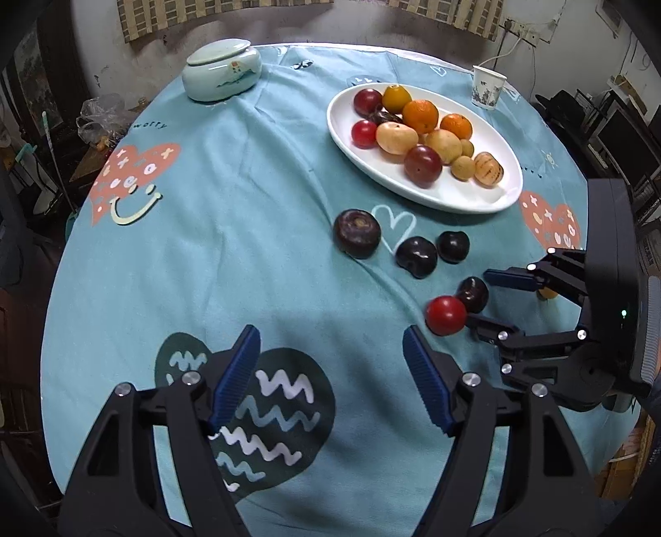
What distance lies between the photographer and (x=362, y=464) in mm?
136

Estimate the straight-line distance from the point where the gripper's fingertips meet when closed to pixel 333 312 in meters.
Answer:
0.06

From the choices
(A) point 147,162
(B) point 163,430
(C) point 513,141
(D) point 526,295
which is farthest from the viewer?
(C) point 513,141

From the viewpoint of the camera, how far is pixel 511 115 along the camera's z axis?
37.5 centimetres

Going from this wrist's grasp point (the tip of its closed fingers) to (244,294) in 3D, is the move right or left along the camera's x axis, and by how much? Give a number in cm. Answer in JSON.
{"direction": "left", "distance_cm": 6.6}

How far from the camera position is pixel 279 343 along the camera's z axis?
0.17 meters

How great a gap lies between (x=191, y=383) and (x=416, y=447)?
0.17m

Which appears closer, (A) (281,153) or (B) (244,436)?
(B) (244,436)

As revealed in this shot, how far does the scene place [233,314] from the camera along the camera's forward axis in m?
0.18

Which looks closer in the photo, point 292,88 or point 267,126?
point 267,126

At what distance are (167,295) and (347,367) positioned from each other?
156 millimetres

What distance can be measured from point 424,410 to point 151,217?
304mm

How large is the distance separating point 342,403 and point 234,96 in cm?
42.2

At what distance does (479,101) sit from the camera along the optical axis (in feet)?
1.19

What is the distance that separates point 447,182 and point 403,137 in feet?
0.24

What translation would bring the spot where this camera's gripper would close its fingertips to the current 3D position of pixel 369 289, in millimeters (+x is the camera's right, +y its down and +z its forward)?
(32, -13, 68)

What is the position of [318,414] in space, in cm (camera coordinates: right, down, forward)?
(-0.8, 10.6, 15.3)

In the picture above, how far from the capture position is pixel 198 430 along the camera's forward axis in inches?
2.01

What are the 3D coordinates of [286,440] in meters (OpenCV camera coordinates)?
(-0.029, 0.120, 0.137)

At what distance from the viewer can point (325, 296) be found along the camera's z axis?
0.19 m

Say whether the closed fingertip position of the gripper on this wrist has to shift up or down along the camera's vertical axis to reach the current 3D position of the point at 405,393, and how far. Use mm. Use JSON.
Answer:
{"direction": "down", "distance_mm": 62}

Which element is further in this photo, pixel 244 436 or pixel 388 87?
pixel 388 87

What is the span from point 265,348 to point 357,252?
0.10 meters

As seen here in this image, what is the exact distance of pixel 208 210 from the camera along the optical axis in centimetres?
22.0

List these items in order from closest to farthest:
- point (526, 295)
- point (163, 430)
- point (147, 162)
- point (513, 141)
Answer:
point (163, 430) < point (526, 295) < point (147, 162) < point (513, 141)

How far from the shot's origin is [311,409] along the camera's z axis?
0.15m

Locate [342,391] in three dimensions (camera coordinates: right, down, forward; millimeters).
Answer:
(9, 92, 163)
